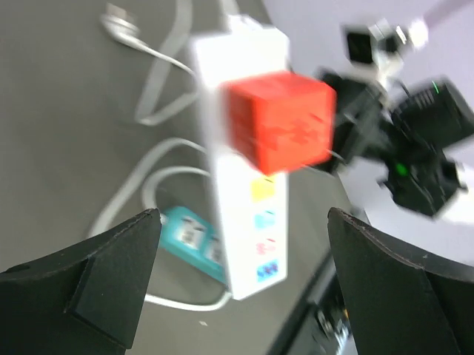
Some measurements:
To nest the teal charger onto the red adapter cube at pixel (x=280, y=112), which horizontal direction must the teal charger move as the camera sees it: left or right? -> Right
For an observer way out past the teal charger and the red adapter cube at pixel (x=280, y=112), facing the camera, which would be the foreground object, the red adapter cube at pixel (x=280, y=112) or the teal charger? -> The teal charger
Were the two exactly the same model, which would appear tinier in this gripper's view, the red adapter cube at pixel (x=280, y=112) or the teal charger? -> The teal charger
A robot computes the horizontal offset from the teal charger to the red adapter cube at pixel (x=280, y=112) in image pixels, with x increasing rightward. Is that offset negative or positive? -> Positive
